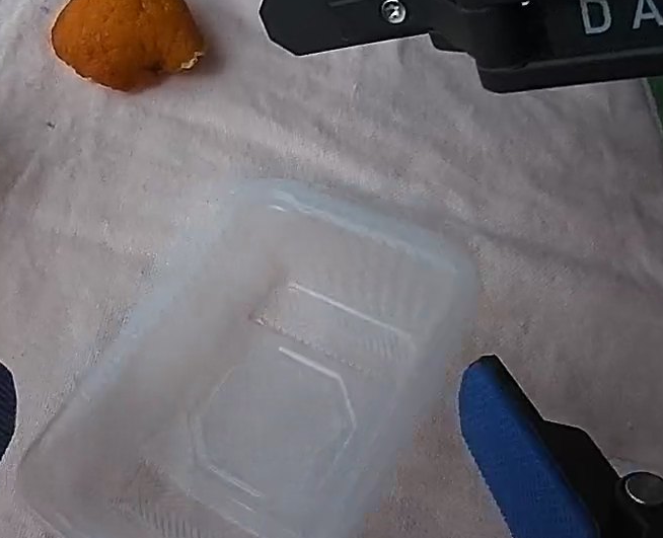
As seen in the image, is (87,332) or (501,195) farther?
(501,195)

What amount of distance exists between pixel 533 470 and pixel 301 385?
6.7 cm

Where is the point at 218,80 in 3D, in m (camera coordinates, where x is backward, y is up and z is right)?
(-0.181, 0.057, -0.034)

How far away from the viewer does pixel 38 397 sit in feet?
0.424

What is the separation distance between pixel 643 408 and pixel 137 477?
135mm

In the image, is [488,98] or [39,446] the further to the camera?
[488,98]

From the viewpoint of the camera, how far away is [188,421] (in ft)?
0.444

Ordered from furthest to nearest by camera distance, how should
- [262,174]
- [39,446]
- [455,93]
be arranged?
[455,93], [262,174], [39,446]

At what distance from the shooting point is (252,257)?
157 mm

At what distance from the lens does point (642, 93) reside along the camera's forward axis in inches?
8.74

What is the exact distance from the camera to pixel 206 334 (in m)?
0.145

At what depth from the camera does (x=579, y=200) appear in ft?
0.616

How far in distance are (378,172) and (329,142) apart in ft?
0.055

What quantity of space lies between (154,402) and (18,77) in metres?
0.109

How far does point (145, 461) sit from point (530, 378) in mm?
98

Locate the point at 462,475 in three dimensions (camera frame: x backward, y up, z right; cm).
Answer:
(-14.3, -5.0, 3.3)

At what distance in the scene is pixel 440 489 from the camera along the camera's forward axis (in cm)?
14.0

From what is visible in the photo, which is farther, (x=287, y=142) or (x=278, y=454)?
(x=287, y=142)

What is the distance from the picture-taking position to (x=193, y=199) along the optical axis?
16.1cm

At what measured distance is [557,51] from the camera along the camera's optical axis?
8.5cm

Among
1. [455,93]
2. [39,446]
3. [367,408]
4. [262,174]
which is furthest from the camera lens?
[455,93]

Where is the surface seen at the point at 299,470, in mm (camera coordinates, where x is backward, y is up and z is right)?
(-136, -46, -6)
